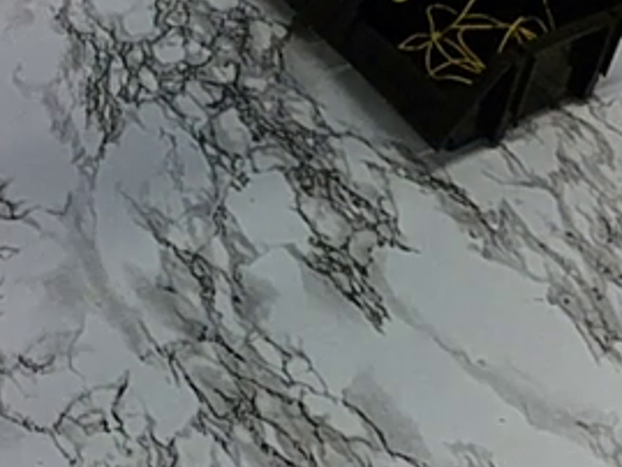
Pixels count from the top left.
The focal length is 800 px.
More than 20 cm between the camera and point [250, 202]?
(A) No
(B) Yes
(B)
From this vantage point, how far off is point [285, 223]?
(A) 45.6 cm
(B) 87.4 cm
(A)
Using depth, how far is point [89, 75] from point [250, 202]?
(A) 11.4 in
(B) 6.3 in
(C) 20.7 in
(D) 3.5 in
(B)
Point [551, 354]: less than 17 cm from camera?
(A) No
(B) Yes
(A)
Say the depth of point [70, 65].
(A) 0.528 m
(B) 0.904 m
(A)
